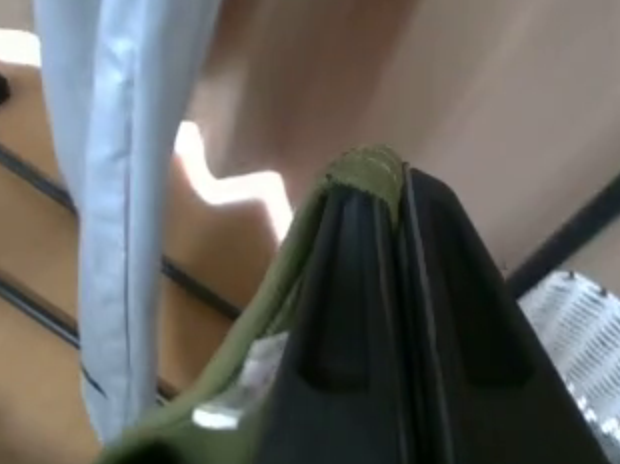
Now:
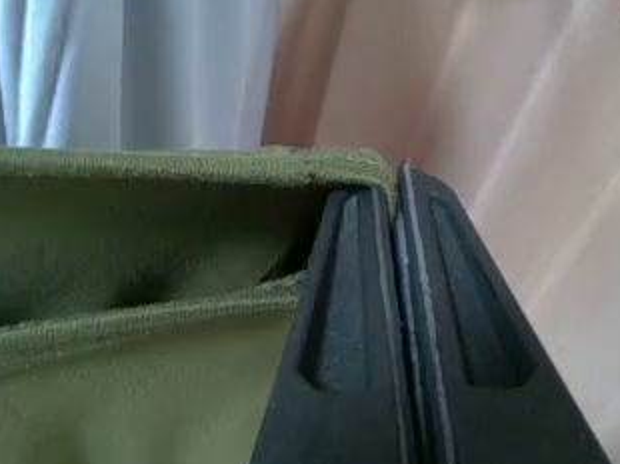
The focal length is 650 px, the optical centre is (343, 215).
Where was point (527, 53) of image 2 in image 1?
out of view
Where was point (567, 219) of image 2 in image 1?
out of view
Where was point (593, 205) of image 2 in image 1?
out of view
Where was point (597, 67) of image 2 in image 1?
out of view
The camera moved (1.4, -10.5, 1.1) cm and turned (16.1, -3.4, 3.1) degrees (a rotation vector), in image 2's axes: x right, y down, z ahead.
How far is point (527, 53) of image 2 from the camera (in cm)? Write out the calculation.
In image 1: out of view, so can't triangulate
Depth ≈ 52.0 cm
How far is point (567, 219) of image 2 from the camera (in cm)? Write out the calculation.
In image 1: out of view, so can't triangulate
Depth ≈ 59.2 cm
